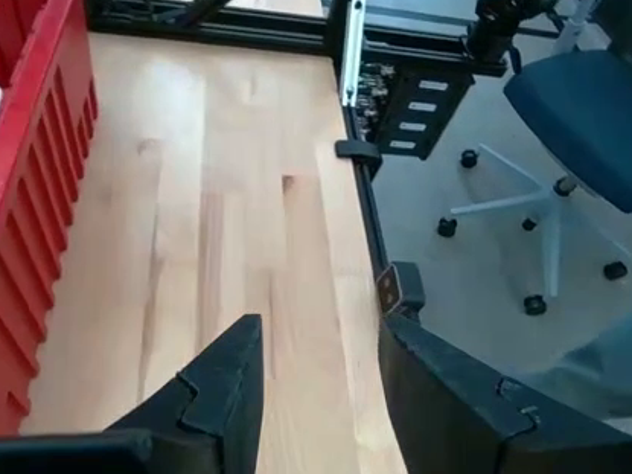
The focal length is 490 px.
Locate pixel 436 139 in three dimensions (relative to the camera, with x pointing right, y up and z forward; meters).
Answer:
(0.214, 0.175, 0.910)

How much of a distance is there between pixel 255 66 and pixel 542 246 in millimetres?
1359

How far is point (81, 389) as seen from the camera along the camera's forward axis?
0.396m

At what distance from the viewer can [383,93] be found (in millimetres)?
829

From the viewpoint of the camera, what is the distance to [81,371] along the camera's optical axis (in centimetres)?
40.6

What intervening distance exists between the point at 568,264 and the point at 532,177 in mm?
340

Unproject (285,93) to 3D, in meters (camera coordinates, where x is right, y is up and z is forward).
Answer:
(-0.044, 0.200, 0.690)

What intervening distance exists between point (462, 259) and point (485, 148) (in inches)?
20.65

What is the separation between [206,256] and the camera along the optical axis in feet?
1.653

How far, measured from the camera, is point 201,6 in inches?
26.82

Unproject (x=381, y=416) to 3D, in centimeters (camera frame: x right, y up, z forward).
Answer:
(5.8, -16.2, 44.5)

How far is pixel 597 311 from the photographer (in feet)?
5.669

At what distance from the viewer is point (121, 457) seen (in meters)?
0.034

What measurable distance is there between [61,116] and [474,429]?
43.5 cm

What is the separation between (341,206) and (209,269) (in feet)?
0.586

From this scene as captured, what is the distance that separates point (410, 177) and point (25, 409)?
5.503ft

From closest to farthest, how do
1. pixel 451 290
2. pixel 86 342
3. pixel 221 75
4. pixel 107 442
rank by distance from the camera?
pixel 107 442
pixel 86 342
pixel 221 75
pixel 451 290

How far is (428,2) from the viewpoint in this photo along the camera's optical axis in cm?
286.5

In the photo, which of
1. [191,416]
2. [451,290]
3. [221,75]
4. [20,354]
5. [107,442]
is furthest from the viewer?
[451,290]

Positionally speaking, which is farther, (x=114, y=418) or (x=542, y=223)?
(x=542, y=223)

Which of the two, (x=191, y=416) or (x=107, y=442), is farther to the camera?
(x=191, y=416)

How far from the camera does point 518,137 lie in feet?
7.174

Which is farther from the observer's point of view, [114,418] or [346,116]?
[346,116]
